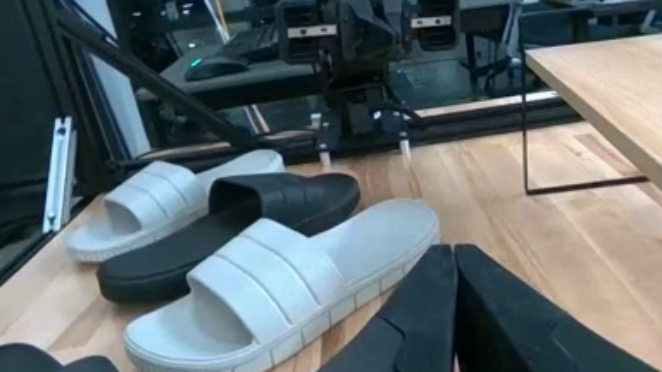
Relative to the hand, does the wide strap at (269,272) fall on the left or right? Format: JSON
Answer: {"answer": "left"}
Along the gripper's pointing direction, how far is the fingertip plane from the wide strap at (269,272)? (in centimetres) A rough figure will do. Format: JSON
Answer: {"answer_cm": 23}
